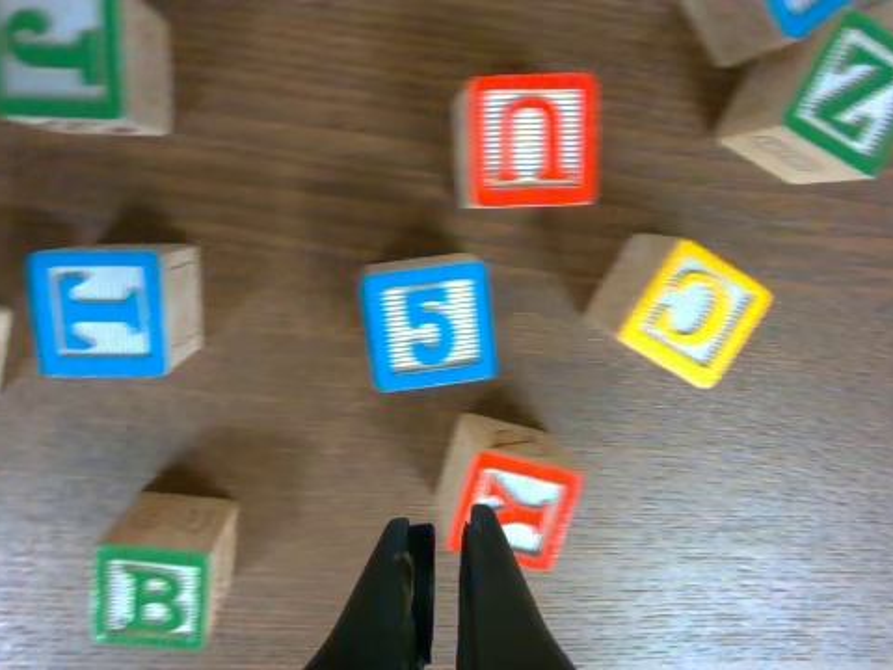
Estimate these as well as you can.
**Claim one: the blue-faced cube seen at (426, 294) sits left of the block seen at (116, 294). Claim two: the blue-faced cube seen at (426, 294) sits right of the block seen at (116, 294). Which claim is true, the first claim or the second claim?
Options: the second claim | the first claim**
the second claim

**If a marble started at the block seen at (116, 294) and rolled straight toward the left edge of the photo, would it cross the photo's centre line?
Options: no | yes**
no

